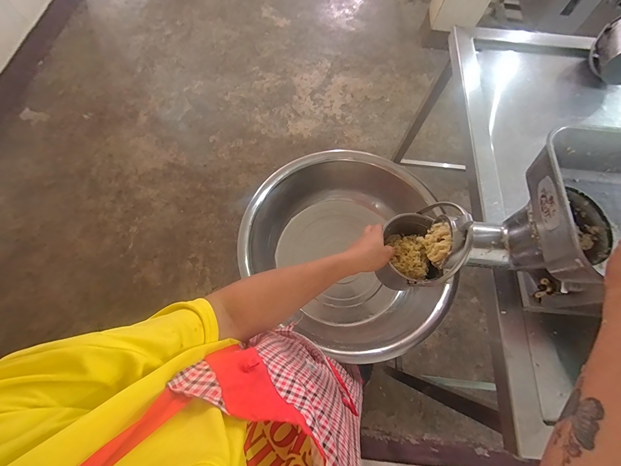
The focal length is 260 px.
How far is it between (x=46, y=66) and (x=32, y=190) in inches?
37.62

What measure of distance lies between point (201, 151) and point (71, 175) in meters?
0.780

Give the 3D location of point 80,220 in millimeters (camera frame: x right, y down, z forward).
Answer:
(-1246, -69, 1424)

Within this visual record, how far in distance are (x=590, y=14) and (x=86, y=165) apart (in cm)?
298.2

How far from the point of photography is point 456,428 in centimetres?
116.8

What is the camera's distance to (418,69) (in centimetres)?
180.1

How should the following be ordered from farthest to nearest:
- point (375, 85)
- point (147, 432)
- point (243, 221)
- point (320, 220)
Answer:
1. point (375, 85)
2. point (320, 220)
3. point (243, 221)
4. point (147, 432)

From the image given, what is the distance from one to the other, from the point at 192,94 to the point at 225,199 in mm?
840

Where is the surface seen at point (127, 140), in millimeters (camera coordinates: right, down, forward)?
(-1116, -565, 1598)

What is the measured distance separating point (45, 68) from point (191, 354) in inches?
100.08

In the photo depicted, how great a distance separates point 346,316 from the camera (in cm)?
83.9

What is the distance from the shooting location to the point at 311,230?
937 millimetres

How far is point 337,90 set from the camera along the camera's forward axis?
5.713ft

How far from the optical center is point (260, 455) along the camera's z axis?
21.8cm

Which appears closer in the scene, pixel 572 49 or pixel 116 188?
pixel 572 49

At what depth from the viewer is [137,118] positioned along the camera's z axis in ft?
5.431

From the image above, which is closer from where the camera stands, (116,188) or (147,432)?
(147,432)

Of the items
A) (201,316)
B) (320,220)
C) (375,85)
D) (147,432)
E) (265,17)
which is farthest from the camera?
(265,17)

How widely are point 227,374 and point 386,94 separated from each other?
6.291 ft

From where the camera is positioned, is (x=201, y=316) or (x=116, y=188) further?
(x=116, y=188)

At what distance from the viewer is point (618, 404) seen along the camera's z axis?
18.7cm

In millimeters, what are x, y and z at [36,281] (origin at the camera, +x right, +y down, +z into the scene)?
(-1466, 256, 1403)

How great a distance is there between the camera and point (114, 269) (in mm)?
1357
